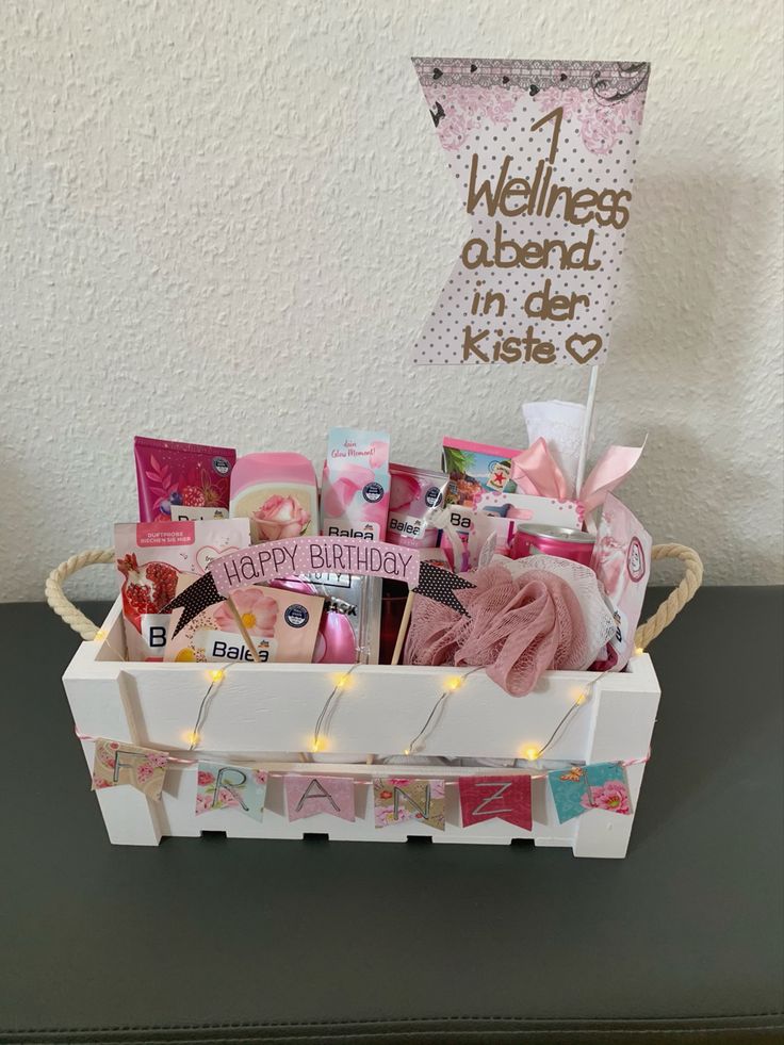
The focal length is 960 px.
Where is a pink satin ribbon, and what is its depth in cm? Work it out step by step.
Location: (554, 483)
Edges: (509, 476), (631, 470)
Span in pixels = √((631 − 509)² + (476 − 470)²) = 122 px
Actual span ≈ 9.7 cm
Distance from the camera = focal length × actual span / span in pixels = 960 × 9.7 / 122 = 76.3 cm
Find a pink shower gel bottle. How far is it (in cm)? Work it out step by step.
Location: (275, 495)
Edges: (238, 458), (314, 534)
Span in pixels = √((314 − 238)² + (534 − 458)²) = 107 px
Actual span ≈ 8.1 cm
Distance from the camera = focal length × actual span / span in pixels = 960 × 8.1 / 107 = 72.7 cm
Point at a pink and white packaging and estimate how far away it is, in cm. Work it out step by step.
Location: (621, 576)
Edges: (617, 497), (621, 670)
Span in pixels = √((621 − 617)² + (670 − 497)²) = 173 px
Actual span ≈ 12.0 cm
Distance from the camera = focal length × actual span / span in pixels = 960 × 12.0 / 173 = 66.6 cm
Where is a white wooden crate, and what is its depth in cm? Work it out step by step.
Location: (357, 740)
Edges: (76, 723), (647, 749)
Span in pixels = √((647 − 76)² + (749 − 723)²) = 572 px
Actual span ≈ 38.7 cm
Distance from the camera = focal length × actual span / span in pixels = 960 × 38.7 / 572 = 65.0 cm
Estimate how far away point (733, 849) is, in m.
0.685
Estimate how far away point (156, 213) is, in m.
0.774
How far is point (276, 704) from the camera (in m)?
0.643
